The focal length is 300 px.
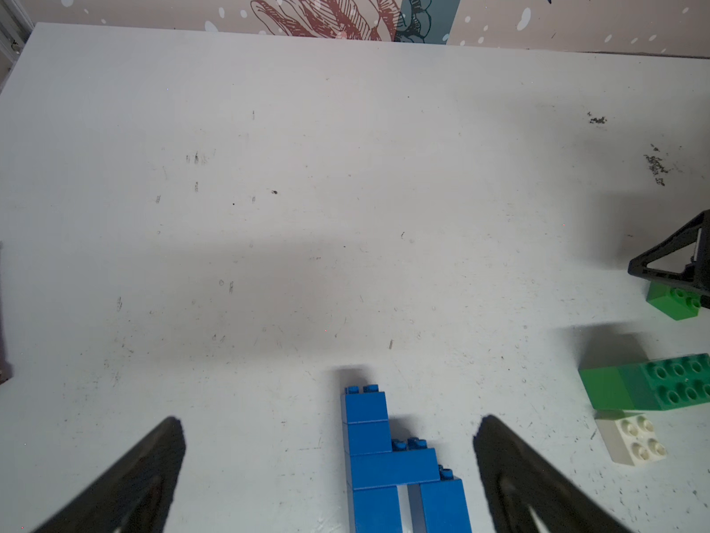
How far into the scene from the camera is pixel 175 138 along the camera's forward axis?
0.328 m

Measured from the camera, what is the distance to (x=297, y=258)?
29.9 cm

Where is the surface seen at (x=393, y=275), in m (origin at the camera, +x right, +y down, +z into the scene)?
(0.037, 0.008, 0.310)

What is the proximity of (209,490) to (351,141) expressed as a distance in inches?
13.87

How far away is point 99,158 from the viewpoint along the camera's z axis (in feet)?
0.991

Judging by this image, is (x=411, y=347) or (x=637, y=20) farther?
(x=637, y=20)

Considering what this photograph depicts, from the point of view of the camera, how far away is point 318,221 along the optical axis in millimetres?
319

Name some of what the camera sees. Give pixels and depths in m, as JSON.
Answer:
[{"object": "long green lego brick", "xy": [660, 383], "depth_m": 0.251}, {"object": "small green brick", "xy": [673, 302], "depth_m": 0.332}, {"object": "white brick", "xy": [630, 435], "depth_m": 0.269}]

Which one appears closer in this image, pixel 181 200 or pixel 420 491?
pixel 420 491

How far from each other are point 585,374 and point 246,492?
311 millimetres

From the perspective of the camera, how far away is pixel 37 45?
0.346 meters

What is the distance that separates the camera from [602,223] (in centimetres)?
38.1

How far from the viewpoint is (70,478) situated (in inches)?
8.07

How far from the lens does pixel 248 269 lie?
28.5 cm

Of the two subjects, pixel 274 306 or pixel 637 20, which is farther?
pixel 637 20

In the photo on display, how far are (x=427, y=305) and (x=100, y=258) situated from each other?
12.53 inches

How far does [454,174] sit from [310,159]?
175 millimetres

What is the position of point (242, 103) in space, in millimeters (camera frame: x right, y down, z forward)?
(-143, -194, 363)
